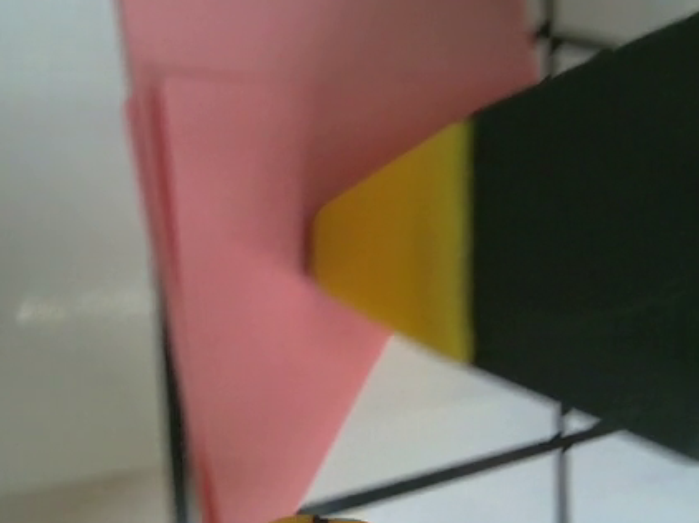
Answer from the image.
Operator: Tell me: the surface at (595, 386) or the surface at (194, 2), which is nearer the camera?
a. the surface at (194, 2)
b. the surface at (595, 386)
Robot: b
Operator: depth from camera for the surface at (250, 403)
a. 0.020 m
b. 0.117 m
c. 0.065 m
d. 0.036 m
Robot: b
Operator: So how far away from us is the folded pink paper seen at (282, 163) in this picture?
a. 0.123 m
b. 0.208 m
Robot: a
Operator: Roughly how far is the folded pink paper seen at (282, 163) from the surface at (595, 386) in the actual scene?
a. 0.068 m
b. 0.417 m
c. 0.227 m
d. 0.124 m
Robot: a
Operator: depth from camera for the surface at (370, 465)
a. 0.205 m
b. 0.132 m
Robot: b
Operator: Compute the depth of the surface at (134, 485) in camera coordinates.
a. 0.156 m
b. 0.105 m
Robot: b
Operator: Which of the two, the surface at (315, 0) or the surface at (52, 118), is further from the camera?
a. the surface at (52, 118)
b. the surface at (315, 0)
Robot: b
